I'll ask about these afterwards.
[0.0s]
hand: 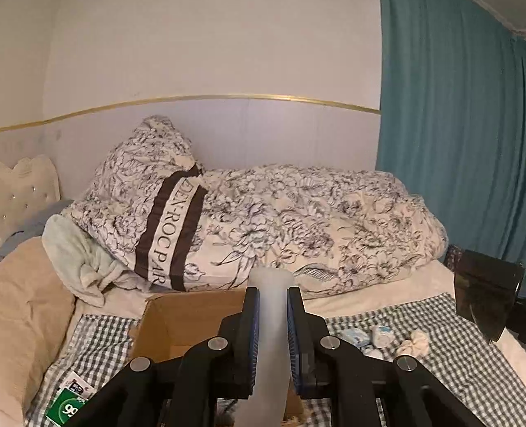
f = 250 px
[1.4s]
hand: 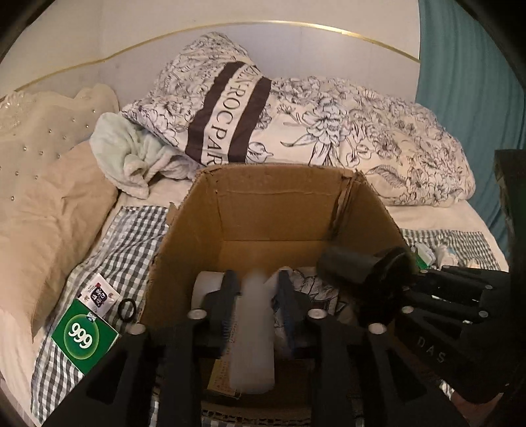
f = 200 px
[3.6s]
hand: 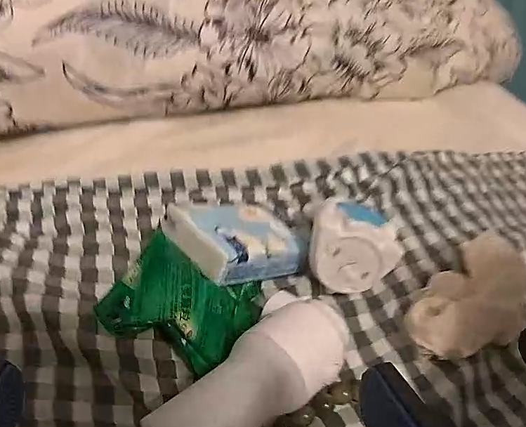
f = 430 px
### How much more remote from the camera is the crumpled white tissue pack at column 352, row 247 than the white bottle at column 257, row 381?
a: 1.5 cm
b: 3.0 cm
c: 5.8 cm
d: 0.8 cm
c: 5.8 cm

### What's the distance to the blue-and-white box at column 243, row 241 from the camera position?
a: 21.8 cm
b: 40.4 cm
a: 21.8 cm

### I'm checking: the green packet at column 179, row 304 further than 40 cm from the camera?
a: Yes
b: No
b: No

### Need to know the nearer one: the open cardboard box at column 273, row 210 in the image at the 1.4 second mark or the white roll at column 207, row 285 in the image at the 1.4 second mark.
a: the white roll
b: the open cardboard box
a: the white roll

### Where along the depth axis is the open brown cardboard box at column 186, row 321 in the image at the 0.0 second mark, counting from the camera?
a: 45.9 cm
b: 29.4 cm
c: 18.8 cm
a: 45.9 cm

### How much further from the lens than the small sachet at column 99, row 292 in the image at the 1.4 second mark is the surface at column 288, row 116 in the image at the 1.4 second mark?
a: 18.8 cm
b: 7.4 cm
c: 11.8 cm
c: 11.8 cm

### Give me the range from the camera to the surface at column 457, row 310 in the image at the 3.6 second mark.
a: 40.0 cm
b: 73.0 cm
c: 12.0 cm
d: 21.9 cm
d: 21.9 cm

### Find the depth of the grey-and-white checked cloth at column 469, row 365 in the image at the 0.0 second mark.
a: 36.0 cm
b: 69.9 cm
a: 36.0 cm

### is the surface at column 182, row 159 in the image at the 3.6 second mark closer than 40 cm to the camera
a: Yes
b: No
a: Yes

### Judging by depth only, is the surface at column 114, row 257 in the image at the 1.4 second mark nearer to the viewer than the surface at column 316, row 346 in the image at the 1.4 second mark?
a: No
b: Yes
a: No

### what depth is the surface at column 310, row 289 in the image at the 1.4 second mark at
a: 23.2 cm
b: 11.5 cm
a: 23.2 cm

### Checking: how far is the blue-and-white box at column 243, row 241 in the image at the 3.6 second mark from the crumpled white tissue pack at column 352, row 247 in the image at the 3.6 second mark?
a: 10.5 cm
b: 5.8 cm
b: 5.8 cm

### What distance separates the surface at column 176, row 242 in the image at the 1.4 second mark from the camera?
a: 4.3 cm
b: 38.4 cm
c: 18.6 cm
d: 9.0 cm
c: 18.6 cm

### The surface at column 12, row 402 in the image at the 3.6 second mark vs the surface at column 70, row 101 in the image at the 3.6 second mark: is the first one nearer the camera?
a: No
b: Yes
b: Yes

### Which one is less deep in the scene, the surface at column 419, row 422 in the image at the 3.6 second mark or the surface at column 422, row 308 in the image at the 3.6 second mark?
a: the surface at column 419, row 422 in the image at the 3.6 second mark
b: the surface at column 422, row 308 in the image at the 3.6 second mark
a: the surface at column 419, row 422 in the image at the 3.6 second mark

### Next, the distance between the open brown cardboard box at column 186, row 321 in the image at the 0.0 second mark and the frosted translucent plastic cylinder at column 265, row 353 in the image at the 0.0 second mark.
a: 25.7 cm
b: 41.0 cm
b: 41.0 cm

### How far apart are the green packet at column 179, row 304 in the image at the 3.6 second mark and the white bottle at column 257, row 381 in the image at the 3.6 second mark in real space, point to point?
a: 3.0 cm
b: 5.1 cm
b: 5.1 cm

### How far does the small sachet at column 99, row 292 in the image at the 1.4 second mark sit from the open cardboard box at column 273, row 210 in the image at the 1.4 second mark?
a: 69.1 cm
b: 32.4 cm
b: 32.4 cm

